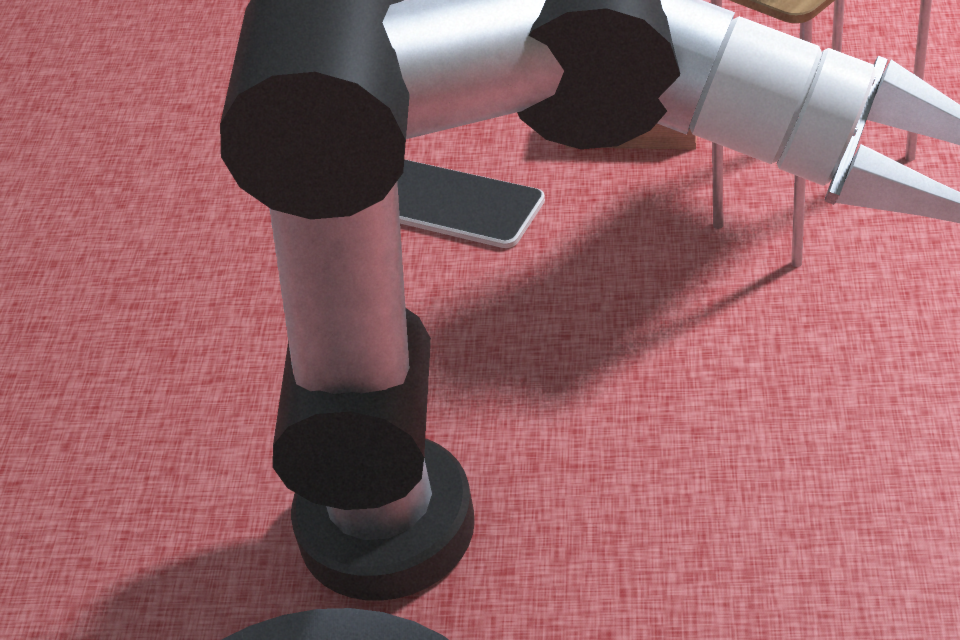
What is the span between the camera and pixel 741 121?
2.633 feet

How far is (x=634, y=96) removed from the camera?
80.8 centimetres

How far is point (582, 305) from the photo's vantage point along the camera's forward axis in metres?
1.156

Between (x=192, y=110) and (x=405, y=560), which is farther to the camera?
(x=192, y=110)

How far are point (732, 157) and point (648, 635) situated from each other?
465 mm

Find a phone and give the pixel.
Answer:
(466, 204)

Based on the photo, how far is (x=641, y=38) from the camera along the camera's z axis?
0.783 meters

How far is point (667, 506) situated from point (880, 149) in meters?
0.402

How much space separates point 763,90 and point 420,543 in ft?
1.197

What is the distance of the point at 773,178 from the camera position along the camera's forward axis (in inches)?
48.58

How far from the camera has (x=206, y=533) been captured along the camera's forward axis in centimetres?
104.2

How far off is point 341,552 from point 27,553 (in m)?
0.233

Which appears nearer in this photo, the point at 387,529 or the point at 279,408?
the point at 279,408

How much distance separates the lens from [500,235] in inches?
47.67

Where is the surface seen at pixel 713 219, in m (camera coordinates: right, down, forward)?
(0.182, -0.078, 1.196)

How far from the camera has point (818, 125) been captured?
0.791 meters

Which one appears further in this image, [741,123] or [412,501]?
[412,501]

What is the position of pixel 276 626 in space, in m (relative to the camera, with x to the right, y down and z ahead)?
(-0.127, 0.191, 0.957)
